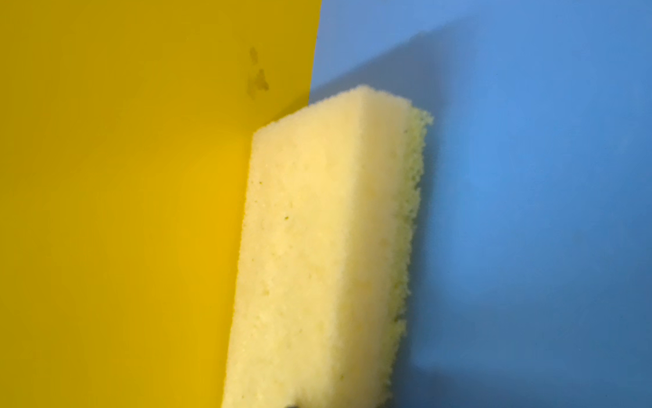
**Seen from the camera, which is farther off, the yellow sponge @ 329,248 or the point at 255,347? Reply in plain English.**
Farther: the point at 255,347

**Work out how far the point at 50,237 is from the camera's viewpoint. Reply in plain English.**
It's about 4.5 inches away.

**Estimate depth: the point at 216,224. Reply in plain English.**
About 5.4 inches from the camera.

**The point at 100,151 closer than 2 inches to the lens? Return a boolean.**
false

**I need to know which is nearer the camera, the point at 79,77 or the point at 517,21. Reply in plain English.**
The closer one is the point at 517,21.

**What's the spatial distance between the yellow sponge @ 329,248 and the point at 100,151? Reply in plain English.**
About 3.1 inches apart.

